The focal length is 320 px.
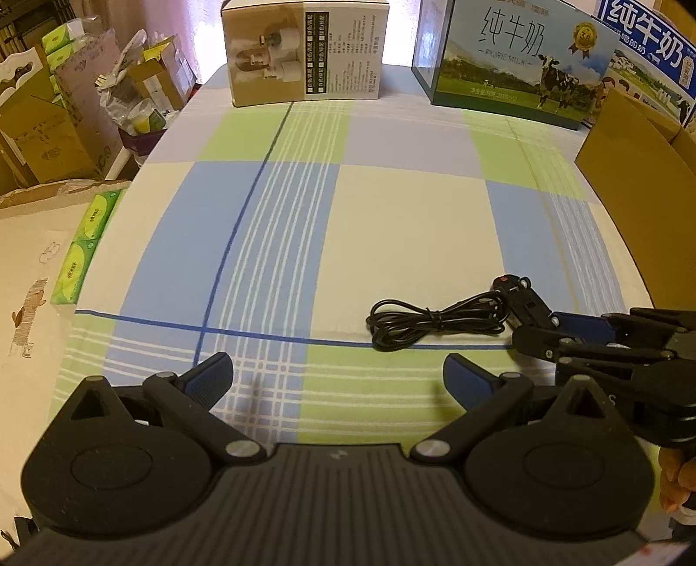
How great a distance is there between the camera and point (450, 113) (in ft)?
1.181

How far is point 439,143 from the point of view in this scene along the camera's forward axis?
0.322m

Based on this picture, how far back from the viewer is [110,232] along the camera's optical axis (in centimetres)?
24.4

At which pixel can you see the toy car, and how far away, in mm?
[518,294], 207 mm

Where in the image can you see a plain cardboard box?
(644, 174)

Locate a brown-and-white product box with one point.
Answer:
(305,52)

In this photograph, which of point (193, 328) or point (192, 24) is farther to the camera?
point (192, 24)

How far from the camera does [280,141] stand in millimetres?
310

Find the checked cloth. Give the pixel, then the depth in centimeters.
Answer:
[392, 209], 26.6 centimeters

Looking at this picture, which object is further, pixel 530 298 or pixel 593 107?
pixel 593 107

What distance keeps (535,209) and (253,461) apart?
0.325 meters

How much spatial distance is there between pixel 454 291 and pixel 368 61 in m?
0.282

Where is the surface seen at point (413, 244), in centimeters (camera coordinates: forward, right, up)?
(24.7, 5.7, 2.6)

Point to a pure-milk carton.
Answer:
(522, 65)

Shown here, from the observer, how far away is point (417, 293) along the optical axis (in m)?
0.225

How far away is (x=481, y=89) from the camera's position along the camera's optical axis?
344mm

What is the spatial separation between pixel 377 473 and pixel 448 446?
0.058ft

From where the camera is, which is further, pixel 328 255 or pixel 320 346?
pixel 328 255

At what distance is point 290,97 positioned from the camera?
1.140 ft

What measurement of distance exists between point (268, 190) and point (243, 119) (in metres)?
0.133

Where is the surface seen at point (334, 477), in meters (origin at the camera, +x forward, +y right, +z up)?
(0.052, -0.001, -0.037)

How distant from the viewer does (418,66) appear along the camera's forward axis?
1.309 ft
